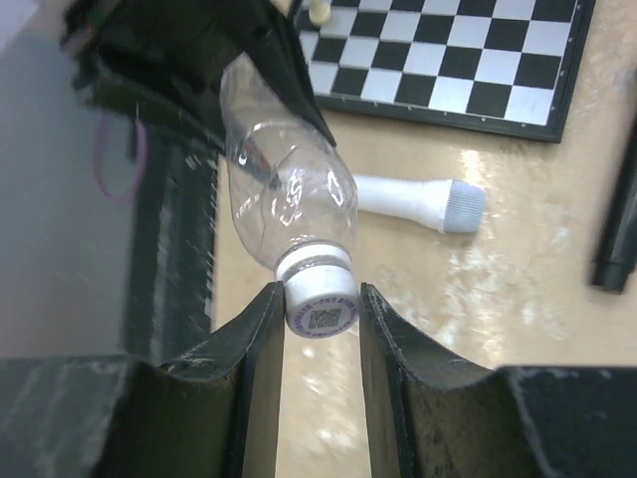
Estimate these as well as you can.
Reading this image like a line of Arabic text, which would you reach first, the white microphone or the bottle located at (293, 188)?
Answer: The white microphone.
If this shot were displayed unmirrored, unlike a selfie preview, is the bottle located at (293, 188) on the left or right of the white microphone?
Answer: Left.
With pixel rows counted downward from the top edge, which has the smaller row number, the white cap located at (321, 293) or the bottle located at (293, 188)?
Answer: The bottle.
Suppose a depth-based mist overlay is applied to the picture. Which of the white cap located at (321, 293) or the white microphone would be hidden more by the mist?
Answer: The white microphone.
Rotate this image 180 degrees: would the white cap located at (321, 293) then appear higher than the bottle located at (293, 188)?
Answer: Yes.
